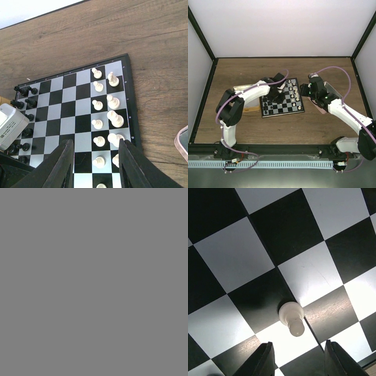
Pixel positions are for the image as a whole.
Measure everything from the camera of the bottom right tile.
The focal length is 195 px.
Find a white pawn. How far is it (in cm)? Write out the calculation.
Pixel: (291, 316)
Edges: (279, 319), (303, 318)
Apparent size = √((303 - 279)² + (319 - 318)²) = 24 px
Actual size ≈ 1.5 cm
Depth = focal length · actual size / apparent size = 195 · 1.5 / 24 = 12.2 cm
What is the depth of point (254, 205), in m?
0.101
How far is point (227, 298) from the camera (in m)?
0.112
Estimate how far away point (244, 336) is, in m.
0.121
